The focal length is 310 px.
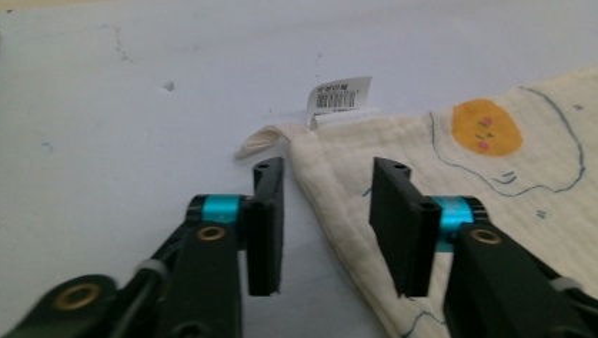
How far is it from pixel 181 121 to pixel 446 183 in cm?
12.6

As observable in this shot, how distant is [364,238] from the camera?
113mm

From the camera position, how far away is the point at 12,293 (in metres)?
0.10

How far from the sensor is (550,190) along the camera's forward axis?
138mm

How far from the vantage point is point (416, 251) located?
7.2 centimetres

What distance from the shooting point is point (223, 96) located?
6.31 inches

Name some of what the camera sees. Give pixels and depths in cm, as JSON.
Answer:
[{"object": "cloth", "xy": [497, 186], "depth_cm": 13.8}, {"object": "white tag", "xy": [338, 94], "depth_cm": 15.5}]

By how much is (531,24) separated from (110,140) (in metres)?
0.27

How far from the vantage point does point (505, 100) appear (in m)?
0.17

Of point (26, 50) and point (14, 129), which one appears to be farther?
point (26, 50)

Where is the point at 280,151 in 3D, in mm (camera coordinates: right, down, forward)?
(-9, -8, 143)

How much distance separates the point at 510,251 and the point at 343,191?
72 mm

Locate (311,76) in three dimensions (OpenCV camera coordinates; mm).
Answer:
(7, -52, 172)

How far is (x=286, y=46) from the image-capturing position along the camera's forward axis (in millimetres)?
186

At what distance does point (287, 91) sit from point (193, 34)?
75 mm

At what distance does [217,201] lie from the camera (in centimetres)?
7.8

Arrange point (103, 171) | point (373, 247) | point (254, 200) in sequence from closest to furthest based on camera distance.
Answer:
point (254, 200)
point (373, 247)
point (103, 171)

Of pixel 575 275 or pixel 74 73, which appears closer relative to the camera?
pixel 575 275
